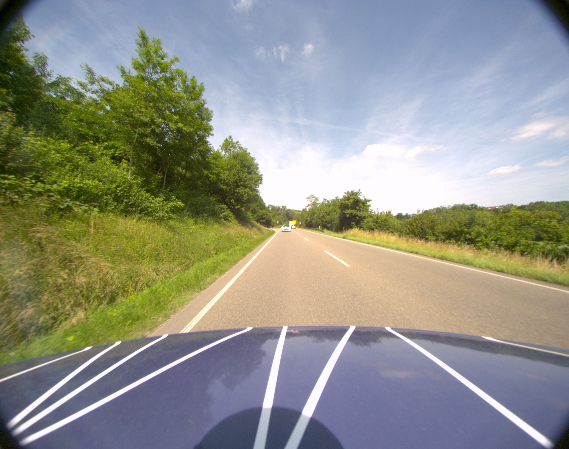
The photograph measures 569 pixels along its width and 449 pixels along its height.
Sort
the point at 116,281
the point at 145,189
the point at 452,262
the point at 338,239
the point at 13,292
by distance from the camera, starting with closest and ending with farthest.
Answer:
the point at 13,292
the point at 116,281
the point at 452,262
the point at 145,189
the point at 338,239

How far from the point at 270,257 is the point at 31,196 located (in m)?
8.25

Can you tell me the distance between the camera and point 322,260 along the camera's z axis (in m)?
9.05

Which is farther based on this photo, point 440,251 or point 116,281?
point 440,251

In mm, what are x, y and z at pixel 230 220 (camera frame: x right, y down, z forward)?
(-6282, -751, 22943)

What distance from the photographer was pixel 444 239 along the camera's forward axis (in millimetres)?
16386

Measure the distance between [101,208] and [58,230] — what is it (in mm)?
2502

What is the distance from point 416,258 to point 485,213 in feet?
33.9

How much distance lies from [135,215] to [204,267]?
5.05 metres

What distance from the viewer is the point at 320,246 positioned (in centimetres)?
1481

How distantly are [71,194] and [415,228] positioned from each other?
907 inches

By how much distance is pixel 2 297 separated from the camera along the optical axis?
3339mm

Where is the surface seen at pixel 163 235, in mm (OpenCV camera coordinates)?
(-5663, 386, 9293)

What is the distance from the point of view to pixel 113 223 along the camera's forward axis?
661cm

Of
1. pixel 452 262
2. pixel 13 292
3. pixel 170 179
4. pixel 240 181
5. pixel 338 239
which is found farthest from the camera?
pixel 240 181

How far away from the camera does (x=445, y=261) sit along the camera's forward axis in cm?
817

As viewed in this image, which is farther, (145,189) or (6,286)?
(145,189)

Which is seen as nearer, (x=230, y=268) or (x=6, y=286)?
(x=6, y=286)

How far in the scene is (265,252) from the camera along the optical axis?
12.2 m

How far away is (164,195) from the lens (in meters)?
12.6

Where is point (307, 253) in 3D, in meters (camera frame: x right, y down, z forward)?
(1.22, 1.52, 11.31)

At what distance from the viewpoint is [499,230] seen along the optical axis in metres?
14.4

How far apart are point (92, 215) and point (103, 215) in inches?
70.0
